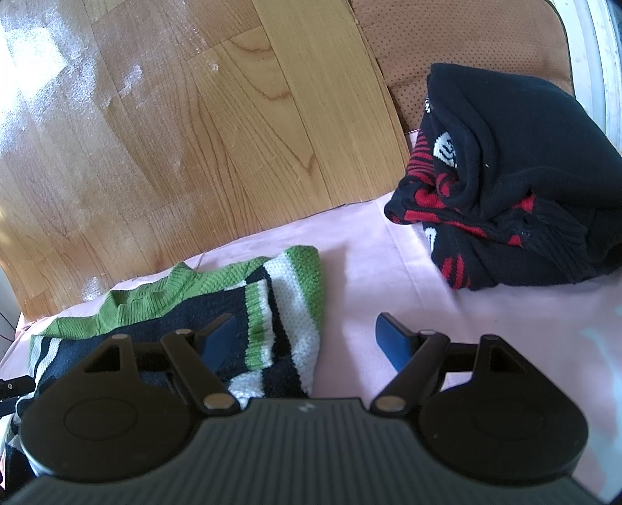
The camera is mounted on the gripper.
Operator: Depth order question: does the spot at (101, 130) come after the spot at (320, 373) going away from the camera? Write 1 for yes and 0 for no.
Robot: 1
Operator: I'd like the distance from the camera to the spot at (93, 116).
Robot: I'd say 9.9 in.
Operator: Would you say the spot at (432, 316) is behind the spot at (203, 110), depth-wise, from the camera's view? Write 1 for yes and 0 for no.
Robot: 0
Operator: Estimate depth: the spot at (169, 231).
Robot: 13.5 in or so.
